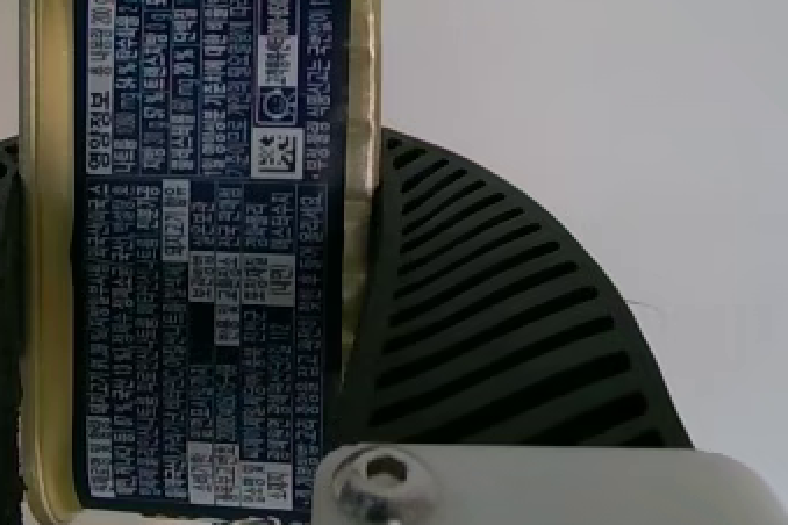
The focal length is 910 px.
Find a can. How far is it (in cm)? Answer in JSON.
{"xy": [203, 45], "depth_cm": 11.6}
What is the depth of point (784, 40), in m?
0.651
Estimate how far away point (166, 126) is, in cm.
11.6
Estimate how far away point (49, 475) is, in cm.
11.9
